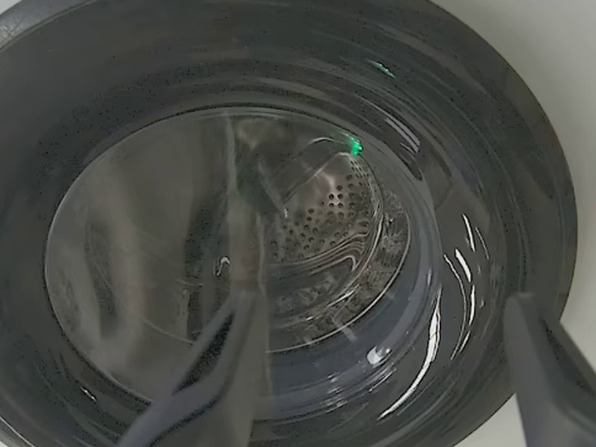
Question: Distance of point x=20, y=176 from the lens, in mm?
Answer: It's roughly 384 mm from the lens.

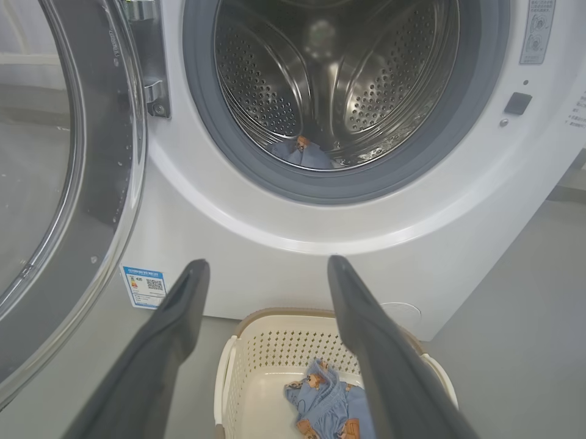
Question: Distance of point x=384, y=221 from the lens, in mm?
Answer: It's roughly 419 mm from the lens.

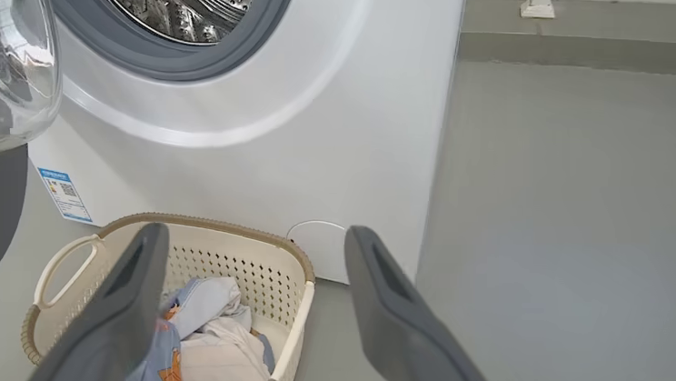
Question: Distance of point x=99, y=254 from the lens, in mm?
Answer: It's roughly 491 mm from the lens.

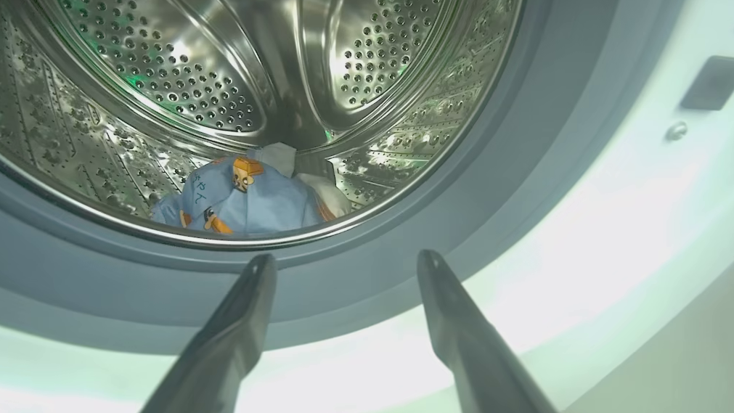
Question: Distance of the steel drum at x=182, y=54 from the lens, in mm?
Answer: It's roughly 385 mm from the lens.

